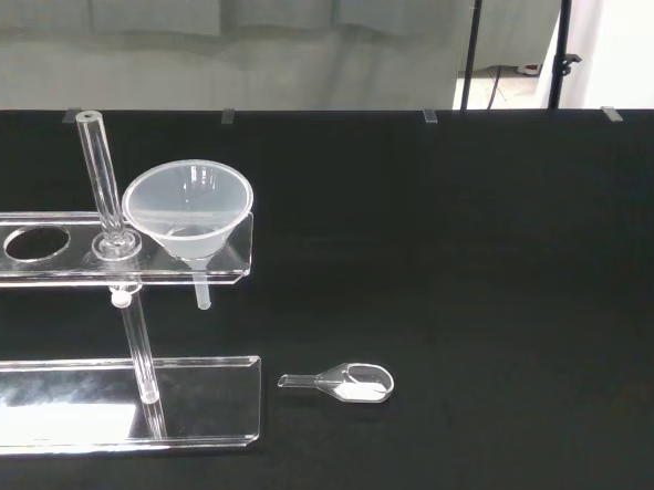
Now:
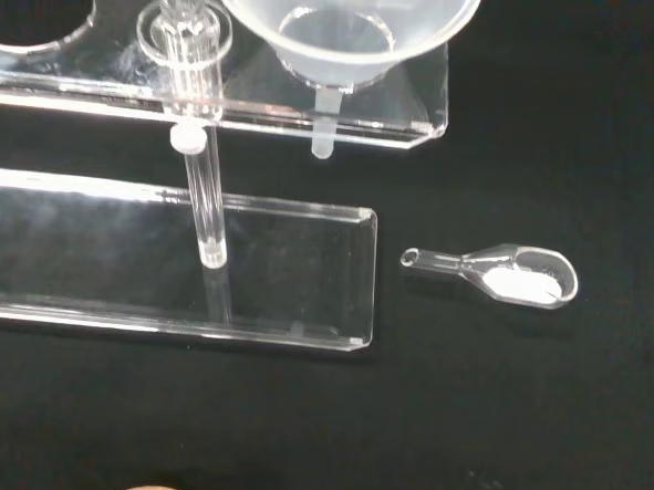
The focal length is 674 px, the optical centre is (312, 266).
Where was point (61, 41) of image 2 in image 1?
[52, 255]
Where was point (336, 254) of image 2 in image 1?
[235, 386]
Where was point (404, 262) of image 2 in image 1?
[279, 384]
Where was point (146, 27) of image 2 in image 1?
[97, 244]
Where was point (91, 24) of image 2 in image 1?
[67, 246]
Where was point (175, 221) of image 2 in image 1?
[124, 378]
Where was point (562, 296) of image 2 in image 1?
[385, 393]
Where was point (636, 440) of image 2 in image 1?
[443, 478]
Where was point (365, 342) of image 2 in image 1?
[254, 436]
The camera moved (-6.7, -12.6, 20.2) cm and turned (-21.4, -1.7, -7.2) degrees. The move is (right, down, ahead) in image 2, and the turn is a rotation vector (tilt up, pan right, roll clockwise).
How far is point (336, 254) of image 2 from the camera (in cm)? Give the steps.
Match in image 1: (235, 386)
Lens distortion: small
Corrected for the turn = (235, 386) rotated by (21.4, 1.7, 7.2) degrees = (256, 122)
Shift in y = 122 − 254 = -132 px
Pixels from centre = 122 − 266 = -144 px
Depth = (focal length × move down − pixels from centre × move ahead) / shift = (674 × (-12.6) − (-144) × 20.2) / (-132) = (-8492.4 − (-2908.8)) / (-132) = -5583.6 / (-132) = 42.3 cm
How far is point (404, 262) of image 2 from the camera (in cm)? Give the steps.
Match in image 1: (279, 384)
Lens distortion: small
Corrected for the turn = (279, 384) rotated by (21.4, 1.7, 7.2) degrees = (301, 126)
Shift in y = 126 − 262 = -136 px
Pixels from centre = 126 − 266 = -140 px
Depth = (focal length × move down − pixels from centre × move ahead) / shift = (674 × (-12.6) − (-140) × 20.2) / (-136) = (-8492.4 − (-2828)) / (-136) = -5664.4 / (-136) = 41.6 cm
